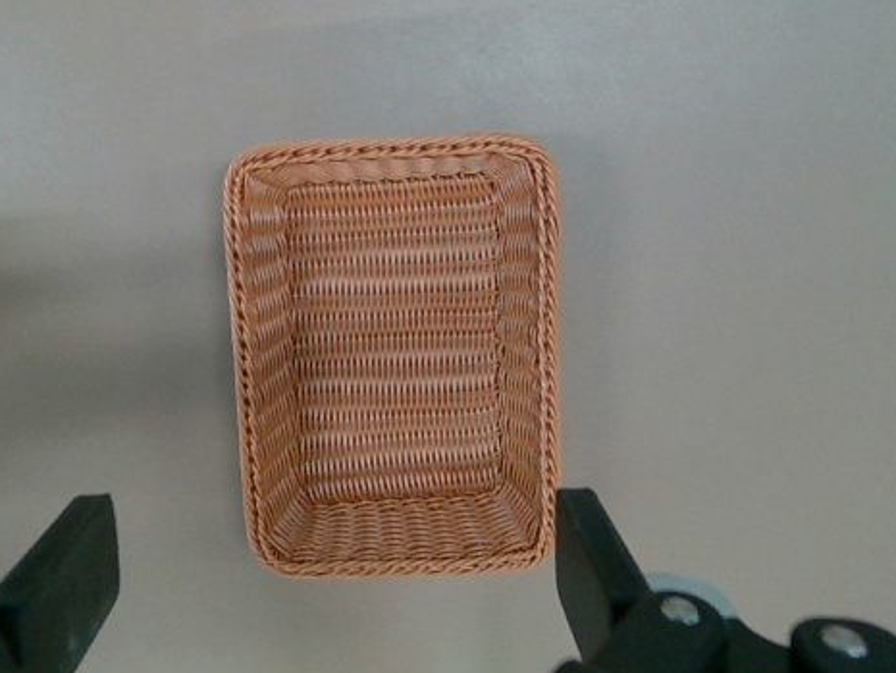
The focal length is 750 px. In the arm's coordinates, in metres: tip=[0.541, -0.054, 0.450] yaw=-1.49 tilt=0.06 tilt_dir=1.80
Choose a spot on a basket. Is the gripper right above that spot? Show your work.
Basket: at (392, 263)
Spot straight below the gripper: (401, 238)
Gap right in the image ≈ -0.008 m
Gap up in the image ≈ -0.020 m
Image right, in the arm's axes = (cos(yaw), sin(yaw)) = (cos(-1.49), sin(-1.49)) = (0.081, -0.997)
Image up, in the arm's axes = (-sin(yaw), cos(yaw)) = (0.997, 0.081)
Move = gap right * image right + gap up * image up = -0.008 * (0.081, -0.997) + (-0.020) * (0.997, 0.081) = (-0.021, 0.006) m
Goal = tip + move = (0.541, -0.054) + (-0.021, 0.006) = (0.520, -0.048) m
Length of the move = sqrt((-0.021)^2 + 0.006^2) = 0.022 m
Lined up (within 0.02 m)? 0.022 >= 0.02, so no
